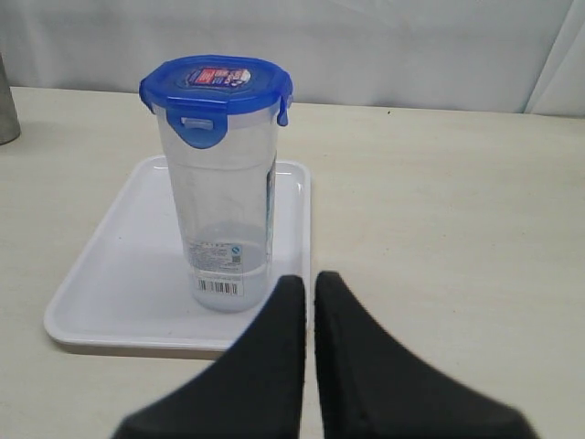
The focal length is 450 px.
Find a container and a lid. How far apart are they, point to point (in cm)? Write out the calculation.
Container: at (220, 107), depth: about 23.1 cm
Lid: at (204, 89), depth: about 24.2 cm
Difference across the image: about 1.6 cm
Depth difference = 24.2 - 23.1 = 1.1 cm
Distance = sqrt(difference across the image^2 + depth difference^2) = sqrt(1.6^2 + 1.1^2) = 1.9 cm
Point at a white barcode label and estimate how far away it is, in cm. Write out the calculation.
Position in the image: (210, 285)
Edge pixels: (198, 284), (242, 289)
Size in pixels = sqrt((242 - 198)^2 + (289 - 284)^2) = 44 px
Real size: about 3.4 cm
Distance from the camera = focal length * real size / size in pixels = 450 * 3.4 / 44 = 34.8 cm
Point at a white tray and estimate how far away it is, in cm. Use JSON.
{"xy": [124, 296], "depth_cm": 36.6}
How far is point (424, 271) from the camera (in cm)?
40.1
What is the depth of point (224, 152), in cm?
25.5
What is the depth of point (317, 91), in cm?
67.8
